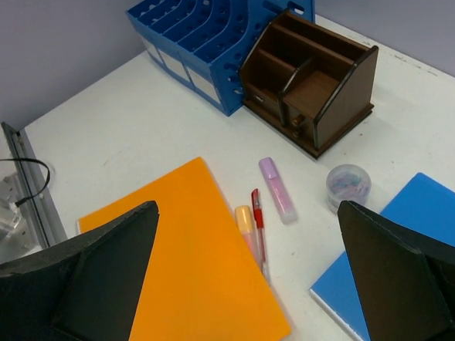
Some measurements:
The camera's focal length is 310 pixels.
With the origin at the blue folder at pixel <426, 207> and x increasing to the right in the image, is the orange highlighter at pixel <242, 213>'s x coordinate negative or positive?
negative
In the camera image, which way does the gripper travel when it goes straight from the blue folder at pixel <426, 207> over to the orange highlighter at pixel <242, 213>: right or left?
left
